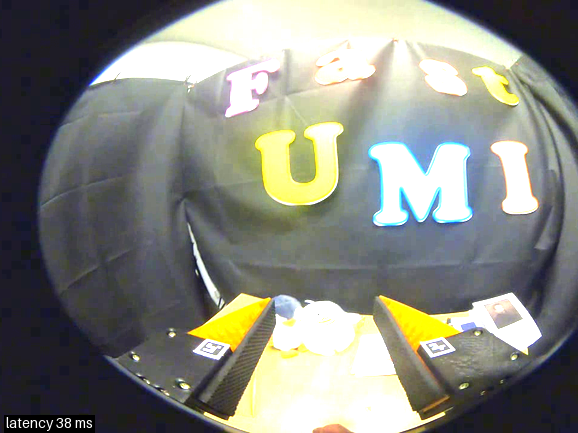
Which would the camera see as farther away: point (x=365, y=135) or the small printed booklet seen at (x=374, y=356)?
Point (x=365, y=135).

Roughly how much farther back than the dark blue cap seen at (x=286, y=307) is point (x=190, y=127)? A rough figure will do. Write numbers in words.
Forty-seven centimetres.

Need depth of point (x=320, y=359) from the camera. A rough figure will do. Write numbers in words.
Forty-two centimetres.

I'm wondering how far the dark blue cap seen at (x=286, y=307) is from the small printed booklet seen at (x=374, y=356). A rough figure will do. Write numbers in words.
Twenty-eight centimetres.

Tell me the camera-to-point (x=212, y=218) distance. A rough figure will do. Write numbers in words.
Ninety-six centimetres.

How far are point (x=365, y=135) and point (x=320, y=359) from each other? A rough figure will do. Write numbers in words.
Eighty-three centimetres.

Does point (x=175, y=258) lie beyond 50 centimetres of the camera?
Yep.

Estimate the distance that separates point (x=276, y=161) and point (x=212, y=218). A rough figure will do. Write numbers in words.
Forty-eight centimetres.

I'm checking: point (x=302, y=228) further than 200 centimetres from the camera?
Nope.

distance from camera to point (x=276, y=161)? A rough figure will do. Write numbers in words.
Seventy-four centimetres.

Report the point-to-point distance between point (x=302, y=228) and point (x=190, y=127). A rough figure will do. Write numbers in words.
Ninety-two centimetres.

